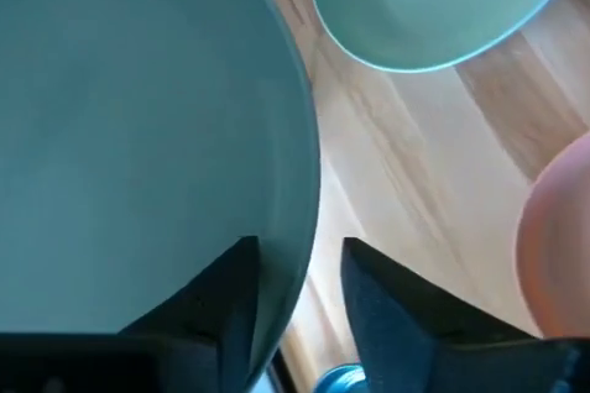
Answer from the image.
forward distance from fingertips along the gripper's pointing direction to the peach-pink plate @ (589, 237):
0.12 metres
lateral correction for the sage-green plate @ (94, 137):
left
gripper lateral delta to the peach-pink plate @ (589, 237):
0.18 metres to the right
forward fingertip travel left to the sage-green plate @ (94, 137):
0.03 metres
